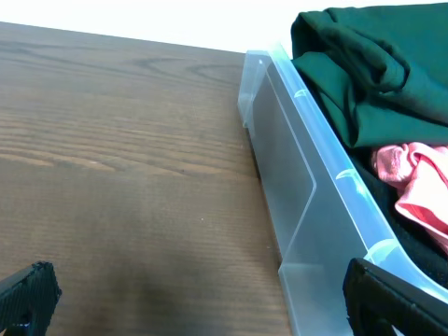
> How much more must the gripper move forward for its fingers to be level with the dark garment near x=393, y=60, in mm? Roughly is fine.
147 mm
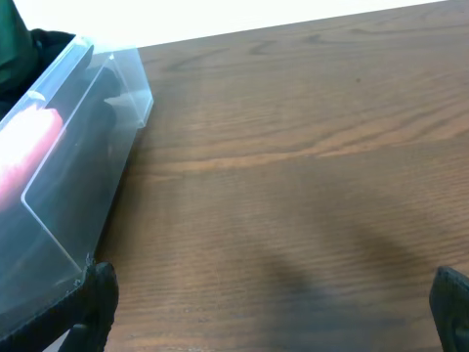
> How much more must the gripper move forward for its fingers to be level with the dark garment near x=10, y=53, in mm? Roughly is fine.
211 mm
